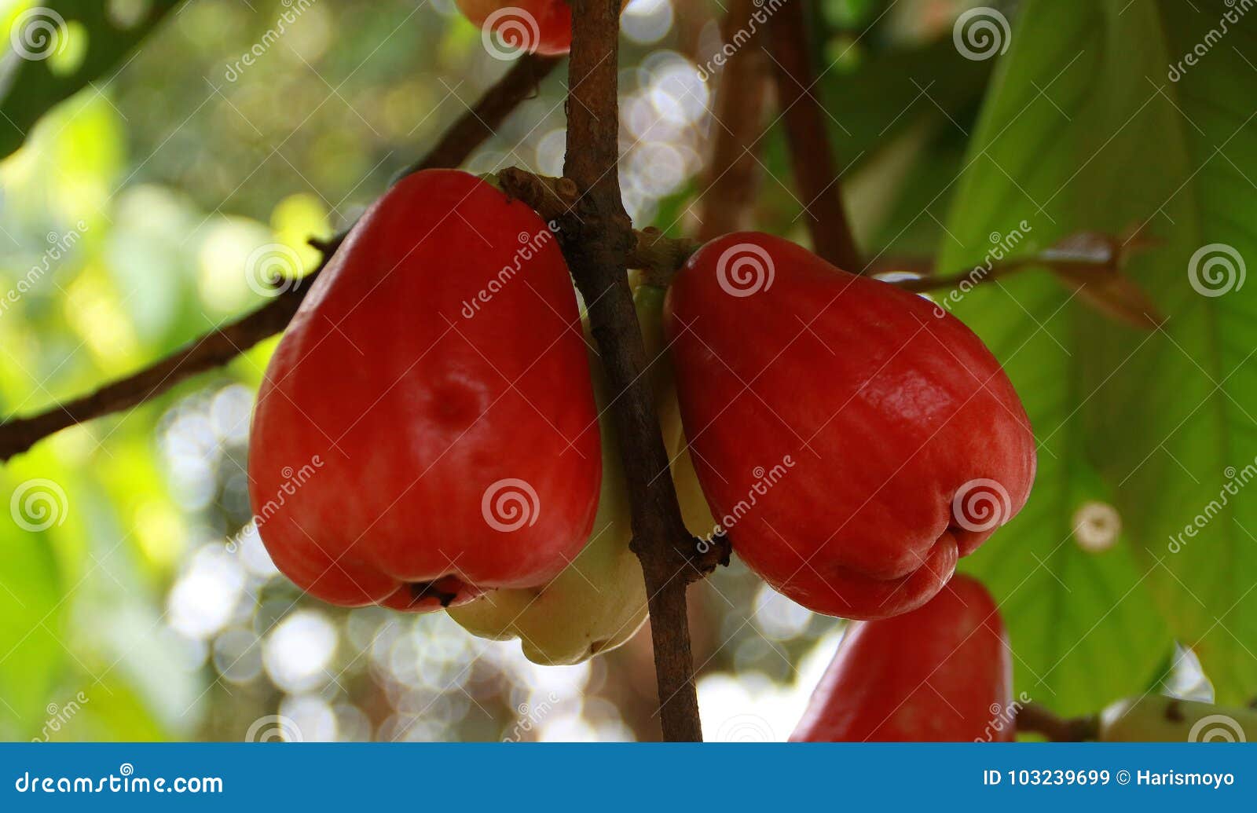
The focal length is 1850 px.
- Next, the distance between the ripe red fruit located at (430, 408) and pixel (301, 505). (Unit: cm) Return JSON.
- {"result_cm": 2.4}
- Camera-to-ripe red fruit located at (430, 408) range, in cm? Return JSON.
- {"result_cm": 26.3}
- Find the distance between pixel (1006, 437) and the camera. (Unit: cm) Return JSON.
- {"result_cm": 28.2}
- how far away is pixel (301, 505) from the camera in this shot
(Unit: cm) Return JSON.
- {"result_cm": 26.8}
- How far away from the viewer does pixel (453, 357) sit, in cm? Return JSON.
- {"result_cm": 26.7}
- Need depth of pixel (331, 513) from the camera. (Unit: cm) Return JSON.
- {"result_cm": 26.5}
